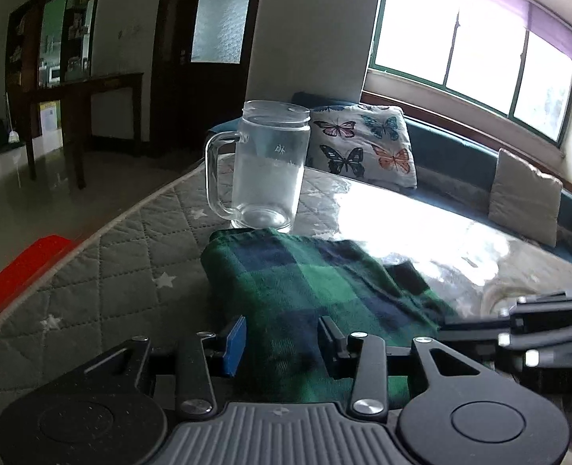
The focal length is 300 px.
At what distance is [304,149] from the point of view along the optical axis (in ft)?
1.014

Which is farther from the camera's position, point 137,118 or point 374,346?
point 137,118

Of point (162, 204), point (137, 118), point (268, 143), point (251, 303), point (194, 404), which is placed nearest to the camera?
point (194, 404)

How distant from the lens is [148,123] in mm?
2199

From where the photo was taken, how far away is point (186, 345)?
0.090 metres

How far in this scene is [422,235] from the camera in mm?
409

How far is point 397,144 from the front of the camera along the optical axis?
1474 mm

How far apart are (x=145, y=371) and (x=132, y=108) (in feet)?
8.855

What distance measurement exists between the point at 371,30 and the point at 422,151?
85.9 centimetres

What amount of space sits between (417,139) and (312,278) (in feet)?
5.633

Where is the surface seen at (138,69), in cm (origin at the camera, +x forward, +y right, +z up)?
(197.6, -121.9, 138.8)

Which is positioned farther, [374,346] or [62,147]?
[62,147]

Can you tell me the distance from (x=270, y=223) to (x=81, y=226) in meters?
1.643

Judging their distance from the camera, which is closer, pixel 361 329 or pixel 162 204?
pixel 361 329

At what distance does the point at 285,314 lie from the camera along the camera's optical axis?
0.175 m

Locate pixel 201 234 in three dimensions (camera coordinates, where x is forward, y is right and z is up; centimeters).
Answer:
(32.2, -9.4, -0.1)

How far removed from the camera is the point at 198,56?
7.072ft

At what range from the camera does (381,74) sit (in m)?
2.109

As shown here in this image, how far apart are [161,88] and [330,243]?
2450 mm

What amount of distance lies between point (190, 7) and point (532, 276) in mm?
2769

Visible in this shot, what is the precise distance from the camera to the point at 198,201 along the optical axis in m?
0.386

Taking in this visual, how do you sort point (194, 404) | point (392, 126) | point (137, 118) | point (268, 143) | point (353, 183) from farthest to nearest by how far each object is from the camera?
point (137, 118) > point (392, 126) > point (353, 183) > point (268, 143) > point (194, 404)

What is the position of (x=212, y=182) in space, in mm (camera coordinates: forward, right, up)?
(287, -73, 50)
